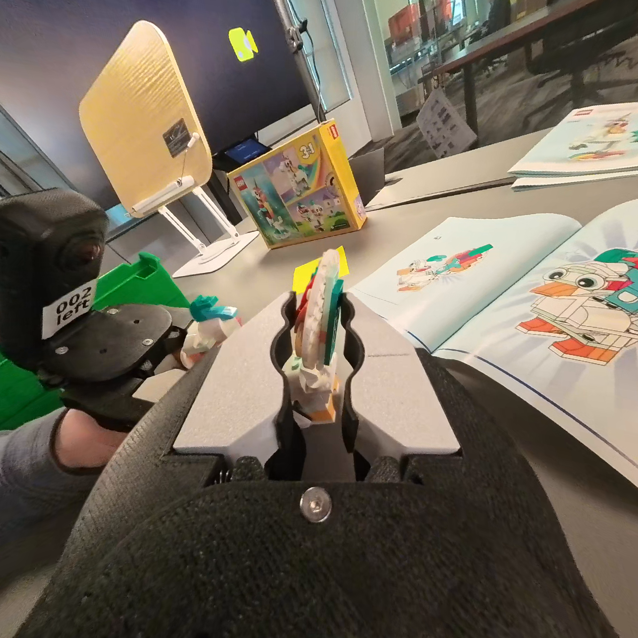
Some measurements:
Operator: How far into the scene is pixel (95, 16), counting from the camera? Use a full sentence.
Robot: Seen from the camera, pixel (95, 16) lies at a depth of 1.13 m.
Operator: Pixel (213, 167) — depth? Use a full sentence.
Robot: The range from the camera to pixel (213, 167) is 1.61 m.
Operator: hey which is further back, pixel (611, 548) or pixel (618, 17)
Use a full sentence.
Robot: Ranking pixel (611, 548) and pixel (618, 17) by depth, the farther comes out as pixel (618, 17).
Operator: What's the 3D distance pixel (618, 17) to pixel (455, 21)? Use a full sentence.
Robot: Going straight from pixel (618, 17) to pixel (455, 21) covers 3.95 m.
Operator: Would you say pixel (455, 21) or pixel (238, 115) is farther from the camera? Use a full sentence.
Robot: When pixel (455, 21) and pixel (238, 115) are compared by camera distance, the farther is pixel (455, 21).
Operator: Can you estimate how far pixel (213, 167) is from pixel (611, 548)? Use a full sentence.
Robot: Pixel (611, 548) and pixel (213, 167) are 1.95 m apart.
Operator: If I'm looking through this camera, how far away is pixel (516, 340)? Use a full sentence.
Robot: The camera is separated from pixel (516, 340) by 0.14 m.
